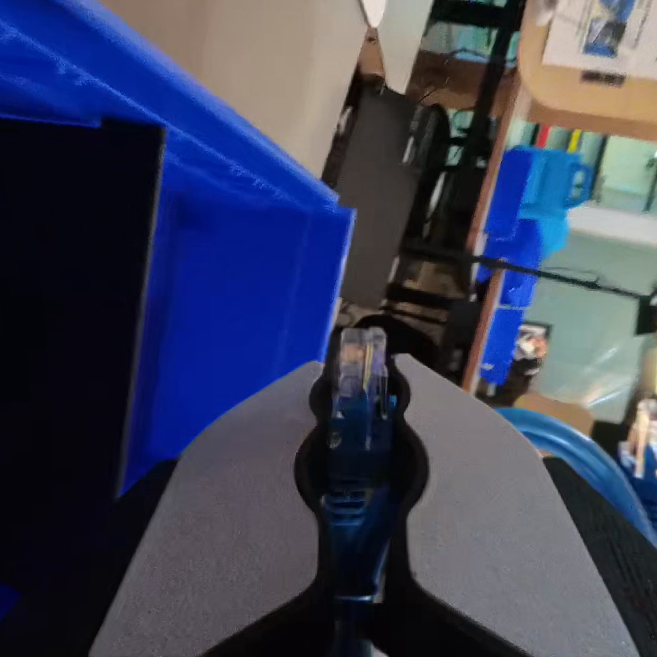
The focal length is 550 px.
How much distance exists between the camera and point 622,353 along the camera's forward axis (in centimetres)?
368.9

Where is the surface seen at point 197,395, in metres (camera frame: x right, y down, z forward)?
(-0.083, 0.046, 0.353)

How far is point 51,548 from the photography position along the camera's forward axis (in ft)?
0.722

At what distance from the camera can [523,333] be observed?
266.8cm

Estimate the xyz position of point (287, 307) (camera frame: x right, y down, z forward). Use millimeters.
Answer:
(-24, -10, 338)

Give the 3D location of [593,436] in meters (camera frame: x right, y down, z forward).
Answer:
(0.776, 0.324, 1.529)

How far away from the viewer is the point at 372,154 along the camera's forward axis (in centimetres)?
66.1

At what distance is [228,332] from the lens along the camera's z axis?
1.139 feet

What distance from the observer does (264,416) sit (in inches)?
4.11

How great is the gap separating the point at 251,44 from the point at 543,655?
398mm

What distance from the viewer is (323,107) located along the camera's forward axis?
0.512m

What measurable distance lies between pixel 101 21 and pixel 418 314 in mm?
2761

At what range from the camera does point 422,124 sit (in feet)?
2.231

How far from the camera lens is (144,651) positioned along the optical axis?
0.062 metres
